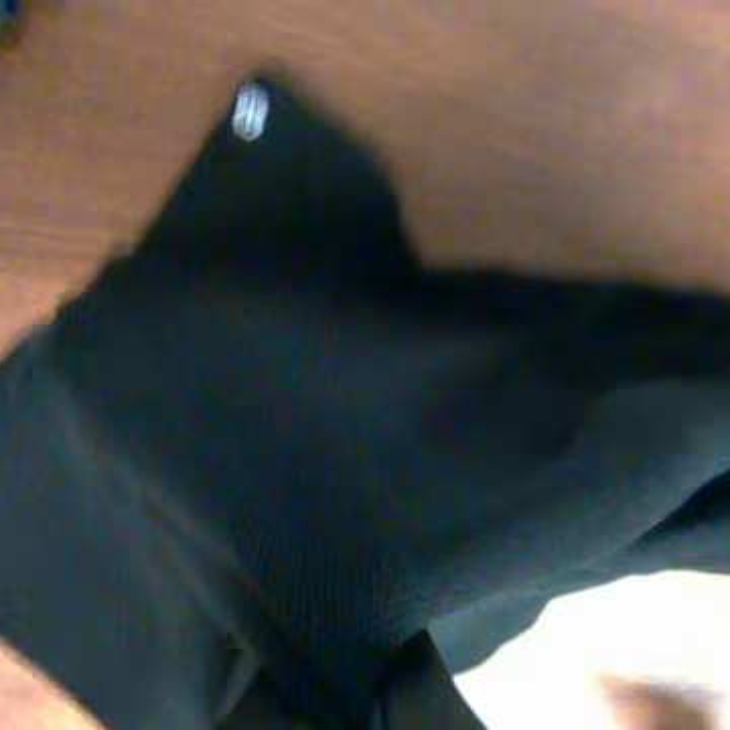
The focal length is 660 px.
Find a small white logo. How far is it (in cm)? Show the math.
Pixel: (250, 100)
Opposite edges: (245, 138), (255, 86)
Apparent span = √((255 - 245)² + (138 - 86)²) = 53 px
Physical span ≈ 3.7 cm
Depth = focal length · physical span / apparent span = 660 · 3.7 / 53 = 46.1 cm
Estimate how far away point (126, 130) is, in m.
0.415
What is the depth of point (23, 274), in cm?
39.3
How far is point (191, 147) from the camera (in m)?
0.426
